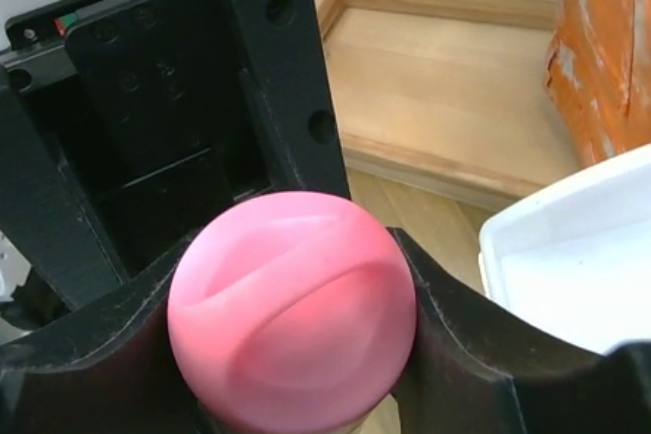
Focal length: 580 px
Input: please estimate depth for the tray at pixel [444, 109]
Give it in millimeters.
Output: It's about 635 mm away.
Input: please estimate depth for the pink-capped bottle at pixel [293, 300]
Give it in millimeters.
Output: It's about 96 mm away.
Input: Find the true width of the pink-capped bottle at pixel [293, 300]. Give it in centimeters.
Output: I'd estimate 4.3 cm.
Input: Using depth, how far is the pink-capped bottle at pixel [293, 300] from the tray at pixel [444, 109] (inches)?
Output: Roughly 22.2 in.
